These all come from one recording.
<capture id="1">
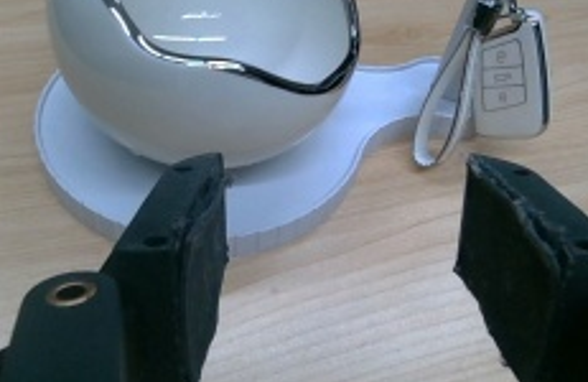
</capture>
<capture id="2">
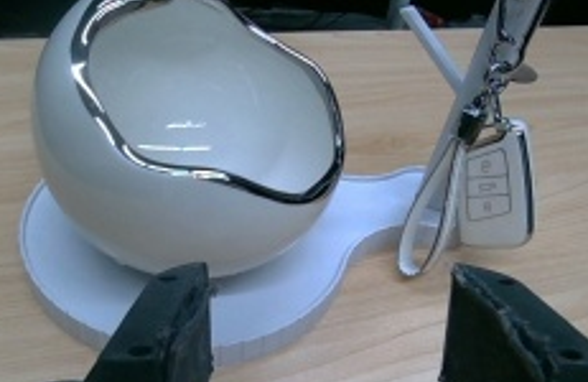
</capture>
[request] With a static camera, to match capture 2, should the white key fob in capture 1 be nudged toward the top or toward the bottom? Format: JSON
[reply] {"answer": "toward the bottom"}
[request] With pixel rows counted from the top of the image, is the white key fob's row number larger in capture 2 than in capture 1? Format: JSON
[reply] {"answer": "yes"}
